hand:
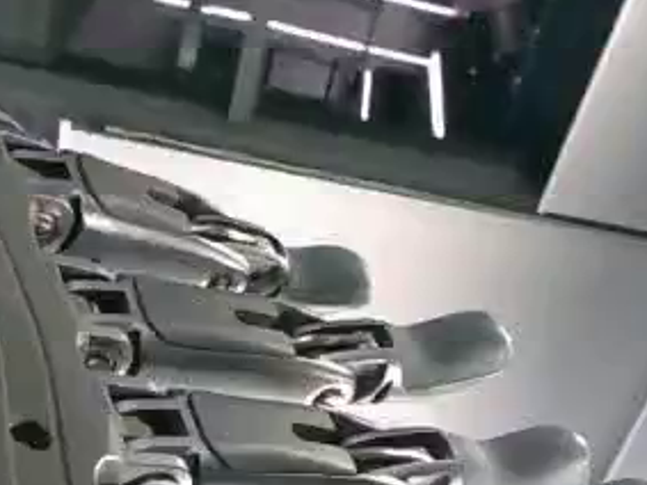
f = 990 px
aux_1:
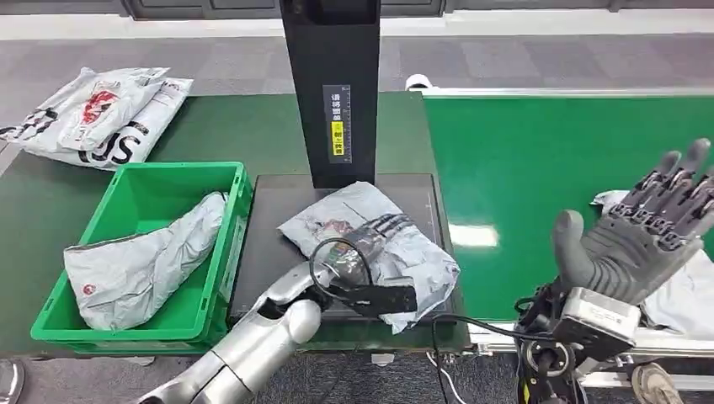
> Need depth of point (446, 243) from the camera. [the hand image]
3.01 meters.
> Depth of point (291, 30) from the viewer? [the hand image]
2.73 meters.
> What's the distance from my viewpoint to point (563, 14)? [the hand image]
2.59 meters.
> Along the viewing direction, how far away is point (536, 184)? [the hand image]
2.91 meters.
